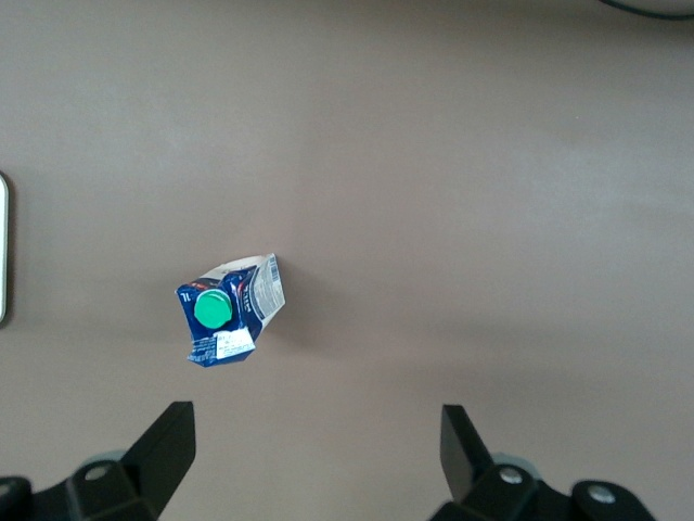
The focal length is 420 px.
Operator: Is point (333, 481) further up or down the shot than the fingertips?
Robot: down
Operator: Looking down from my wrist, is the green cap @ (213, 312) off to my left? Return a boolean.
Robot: true
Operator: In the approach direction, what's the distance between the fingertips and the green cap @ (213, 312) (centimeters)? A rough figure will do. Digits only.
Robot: 21
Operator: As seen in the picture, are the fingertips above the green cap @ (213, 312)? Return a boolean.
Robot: false
